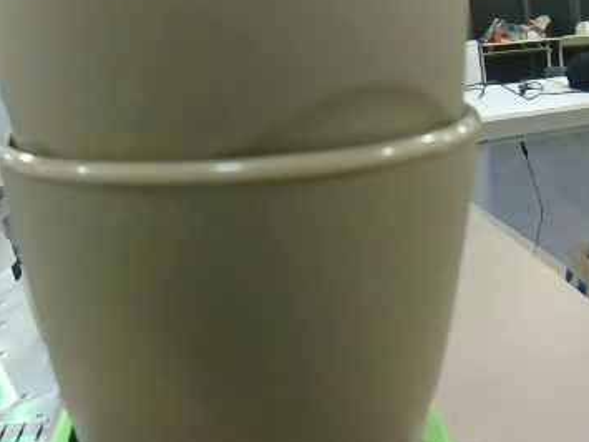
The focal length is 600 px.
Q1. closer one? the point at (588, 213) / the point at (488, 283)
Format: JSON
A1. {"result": "point at (488, 283)"}

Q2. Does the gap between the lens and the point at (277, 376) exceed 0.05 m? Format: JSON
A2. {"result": true}

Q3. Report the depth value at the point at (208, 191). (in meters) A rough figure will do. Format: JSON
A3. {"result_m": 0.07}

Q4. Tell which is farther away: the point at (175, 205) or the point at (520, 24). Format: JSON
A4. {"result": "point at (520, 24)"}

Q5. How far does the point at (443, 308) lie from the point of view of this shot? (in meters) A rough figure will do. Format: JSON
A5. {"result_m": 0.09}

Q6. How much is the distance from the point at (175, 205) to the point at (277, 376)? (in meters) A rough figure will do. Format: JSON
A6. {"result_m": 0.03}

